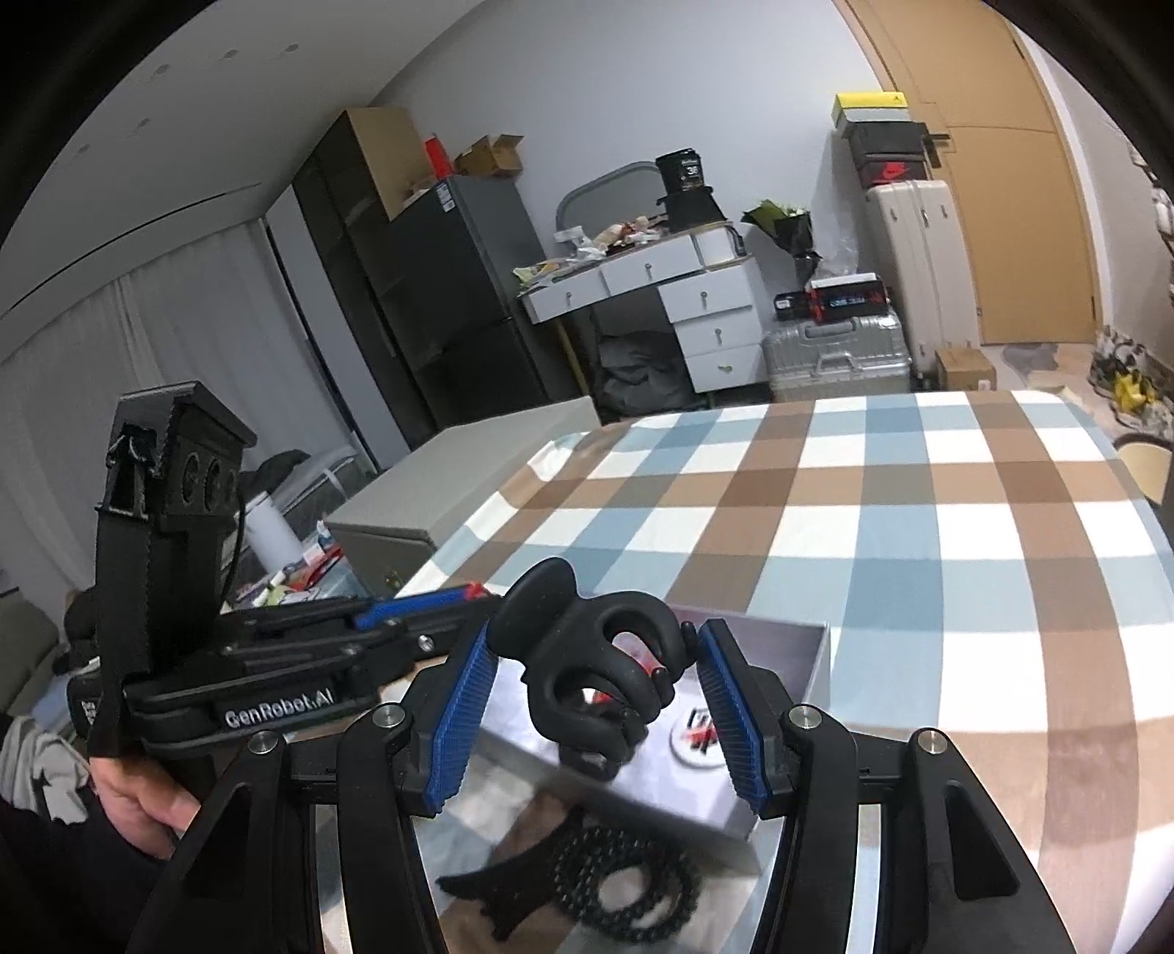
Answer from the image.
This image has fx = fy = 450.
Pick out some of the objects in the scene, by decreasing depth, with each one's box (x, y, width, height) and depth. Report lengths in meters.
1. cardboard box: [453, 134, 70, 43], 1.728 m
2. silver suitcase: [763, 310, 149, 92], 1.135 m
3. white suitcase: [866, 181, 114, 193], 0.960 m
4. cardboard box: [937, 348, 59, 43], 0.957 m
5. white open box: [477, 607, 354, 267], 0.174 m

